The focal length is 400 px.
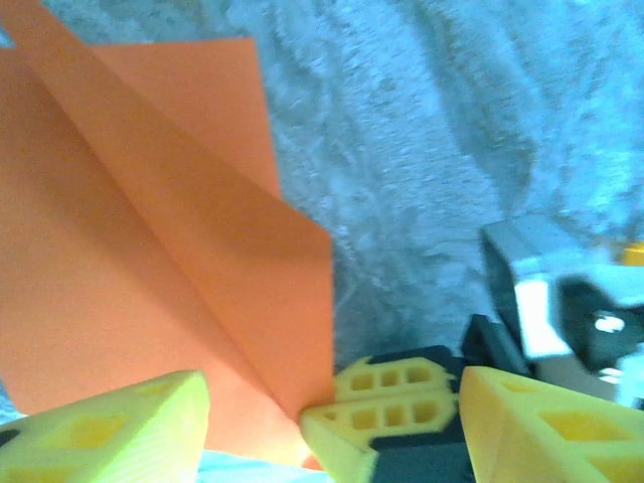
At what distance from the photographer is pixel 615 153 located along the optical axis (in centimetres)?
31.2

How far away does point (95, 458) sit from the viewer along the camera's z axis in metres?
0.056

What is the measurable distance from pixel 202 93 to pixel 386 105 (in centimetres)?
8.1

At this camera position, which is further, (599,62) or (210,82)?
(599,62)

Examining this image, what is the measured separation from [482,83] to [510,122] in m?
0.035

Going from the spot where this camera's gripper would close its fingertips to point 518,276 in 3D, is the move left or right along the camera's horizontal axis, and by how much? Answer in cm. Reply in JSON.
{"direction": "right", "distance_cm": 6.0}

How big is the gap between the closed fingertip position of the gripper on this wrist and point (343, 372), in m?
0.090

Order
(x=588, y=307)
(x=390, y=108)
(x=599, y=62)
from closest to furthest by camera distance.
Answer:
(x=588, y=307) → (x=390, y=108) → (x=599, y=62)

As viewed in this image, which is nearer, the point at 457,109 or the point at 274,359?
the point at 274,359

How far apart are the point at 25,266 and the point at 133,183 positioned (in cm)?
3.8

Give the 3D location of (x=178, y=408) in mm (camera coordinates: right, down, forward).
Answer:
(-29, 33, 77)

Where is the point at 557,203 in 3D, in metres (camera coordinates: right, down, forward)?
(0.162, -0.027, 0.275)

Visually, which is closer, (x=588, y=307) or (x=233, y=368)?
(x=588, y=307)

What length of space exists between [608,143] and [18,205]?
36.5 cm

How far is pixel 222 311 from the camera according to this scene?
13.7 cm

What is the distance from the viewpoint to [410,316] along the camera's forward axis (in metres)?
0.208

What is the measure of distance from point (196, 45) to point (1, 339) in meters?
0.104

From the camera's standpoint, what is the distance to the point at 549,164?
258mm

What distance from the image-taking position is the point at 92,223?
0.118 meters

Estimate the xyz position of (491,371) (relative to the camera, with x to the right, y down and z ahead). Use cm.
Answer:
(3.6, 2.8, 8.5)

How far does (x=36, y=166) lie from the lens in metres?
0.108

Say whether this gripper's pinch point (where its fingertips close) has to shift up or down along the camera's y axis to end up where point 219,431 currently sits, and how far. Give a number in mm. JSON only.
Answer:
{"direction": "down", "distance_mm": 40}

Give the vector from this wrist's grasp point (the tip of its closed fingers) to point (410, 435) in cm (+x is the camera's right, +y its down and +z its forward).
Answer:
(2.9, 3.4, 4.8)

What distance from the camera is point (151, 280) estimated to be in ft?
0.429

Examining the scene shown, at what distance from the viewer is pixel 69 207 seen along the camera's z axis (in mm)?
114

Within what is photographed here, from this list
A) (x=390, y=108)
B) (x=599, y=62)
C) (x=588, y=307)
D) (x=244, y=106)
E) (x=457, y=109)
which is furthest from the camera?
(x=599, y=62)

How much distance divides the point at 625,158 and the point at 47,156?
1.286 feet
